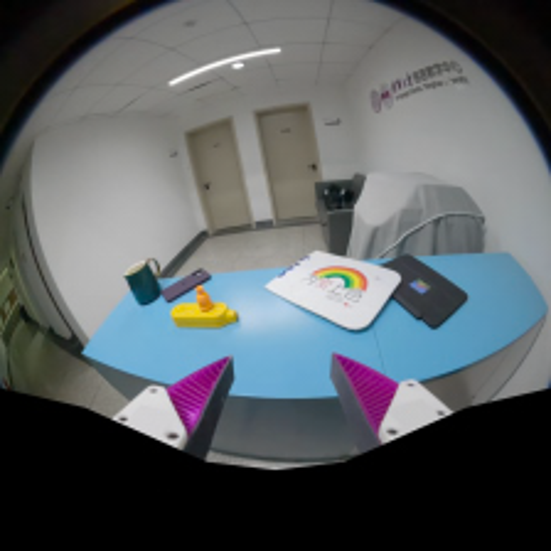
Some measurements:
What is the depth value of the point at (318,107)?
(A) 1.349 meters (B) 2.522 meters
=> B
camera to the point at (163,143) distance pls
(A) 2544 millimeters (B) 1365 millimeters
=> A
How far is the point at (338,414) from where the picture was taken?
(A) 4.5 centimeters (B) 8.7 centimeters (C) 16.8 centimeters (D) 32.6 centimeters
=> D
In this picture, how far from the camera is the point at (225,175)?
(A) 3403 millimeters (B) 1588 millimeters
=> A
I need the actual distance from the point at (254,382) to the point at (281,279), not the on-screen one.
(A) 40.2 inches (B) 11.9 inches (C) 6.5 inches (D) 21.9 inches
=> B
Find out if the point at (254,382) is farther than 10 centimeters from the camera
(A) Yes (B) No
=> A
